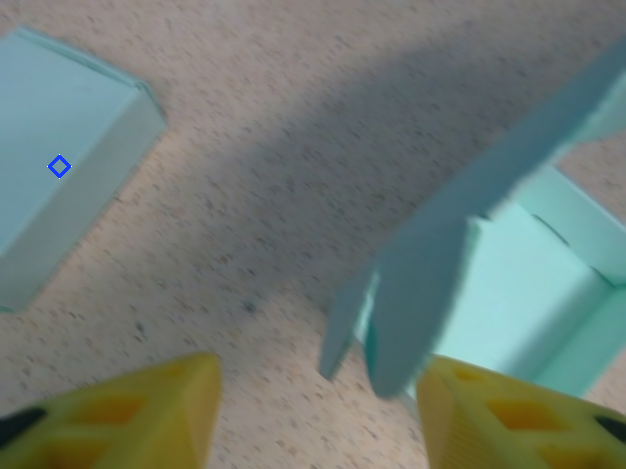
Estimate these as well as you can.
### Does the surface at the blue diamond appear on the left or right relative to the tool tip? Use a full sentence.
With respect to the fingers, the surface at the blue diamond is located on the left.

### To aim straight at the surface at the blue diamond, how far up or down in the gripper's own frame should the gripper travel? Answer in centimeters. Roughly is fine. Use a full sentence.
From the hand camera's perspective, the surface at the blue diamond is offset from the gripper centerline by 1 centimetre up.

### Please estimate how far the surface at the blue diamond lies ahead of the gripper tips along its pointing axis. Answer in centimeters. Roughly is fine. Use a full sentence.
Projected onto the approach axis, the distance from the fingertips to the surface at the blue diamond comes to 14 centimetres.

